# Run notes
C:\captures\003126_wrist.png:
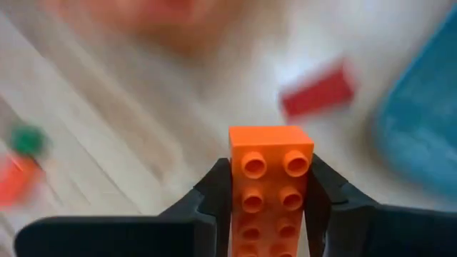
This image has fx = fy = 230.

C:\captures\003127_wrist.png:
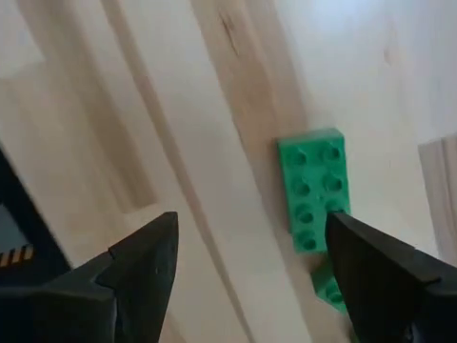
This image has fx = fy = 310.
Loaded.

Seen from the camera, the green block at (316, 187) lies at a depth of 0.163 m.
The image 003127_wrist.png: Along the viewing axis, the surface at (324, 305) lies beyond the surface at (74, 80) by 0.033 m.
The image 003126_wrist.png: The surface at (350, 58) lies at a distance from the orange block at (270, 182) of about 0.172 m.
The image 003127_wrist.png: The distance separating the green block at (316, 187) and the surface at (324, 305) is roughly 0.092 m.
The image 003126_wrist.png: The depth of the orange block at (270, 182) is 0.088 m.
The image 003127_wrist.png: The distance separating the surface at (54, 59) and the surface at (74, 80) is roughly 0.015 m.
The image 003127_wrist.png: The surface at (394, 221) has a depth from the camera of 0.183 m.
